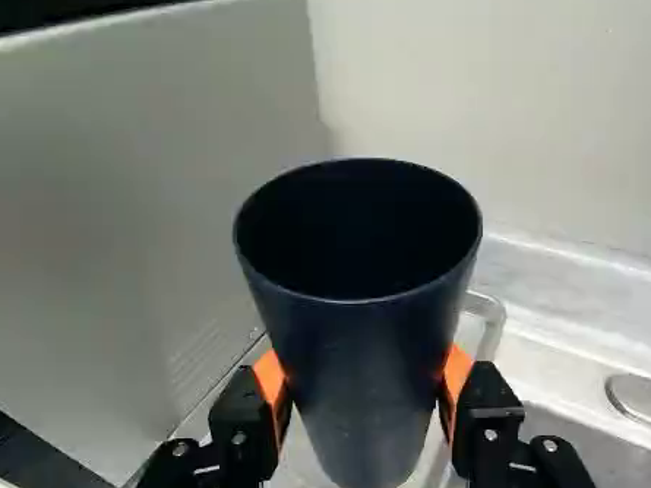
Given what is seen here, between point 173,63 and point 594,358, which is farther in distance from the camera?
point 594,358

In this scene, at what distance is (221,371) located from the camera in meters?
0.366

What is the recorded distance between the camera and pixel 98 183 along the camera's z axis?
23.6 centimetres

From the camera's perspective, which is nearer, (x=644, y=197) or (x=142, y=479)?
(x=142, y=479)

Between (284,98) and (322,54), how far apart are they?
121 mm

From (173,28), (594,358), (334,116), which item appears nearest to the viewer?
(173,28)

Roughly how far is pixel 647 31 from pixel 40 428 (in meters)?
0.515

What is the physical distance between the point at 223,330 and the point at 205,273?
0.070 metres

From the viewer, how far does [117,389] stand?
274mm

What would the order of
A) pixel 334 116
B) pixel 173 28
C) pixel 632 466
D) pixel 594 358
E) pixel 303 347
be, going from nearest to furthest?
pixel 303 347 → pixel 173 28 → pixel 632 466 → pixel 594 358 → pixel 334 116

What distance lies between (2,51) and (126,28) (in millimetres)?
64

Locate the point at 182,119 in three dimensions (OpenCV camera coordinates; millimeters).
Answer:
(-100, -86, 269)

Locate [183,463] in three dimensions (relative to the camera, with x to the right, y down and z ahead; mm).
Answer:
(-47, 73, 111)

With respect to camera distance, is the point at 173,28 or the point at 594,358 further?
the point at 594,358

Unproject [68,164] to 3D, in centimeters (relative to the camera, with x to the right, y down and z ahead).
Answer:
(-14.5, -4.4, 22.0)

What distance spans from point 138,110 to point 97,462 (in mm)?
254

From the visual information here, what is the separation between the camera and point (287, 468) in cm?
30.4

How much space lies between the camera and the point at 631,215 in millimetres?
321

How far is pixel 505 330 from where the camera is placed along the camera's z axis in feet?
1.272

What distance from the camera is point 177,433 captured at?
1.038ft

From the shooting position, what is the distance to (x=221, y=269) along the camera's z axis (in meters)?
0.338

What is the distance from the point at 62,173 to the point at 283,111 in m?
0.188

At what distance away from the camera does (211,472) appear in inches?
4.35
